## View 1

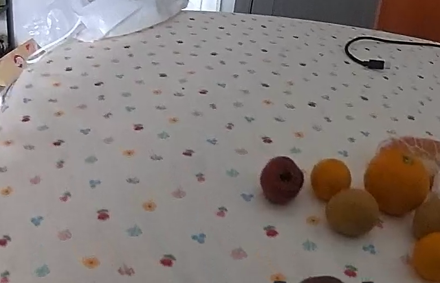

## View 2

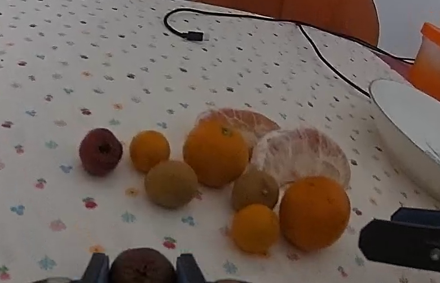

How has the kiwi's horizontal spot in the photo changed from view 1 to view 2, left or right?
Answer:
left
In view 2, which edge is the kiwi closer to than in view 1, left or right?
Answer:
left
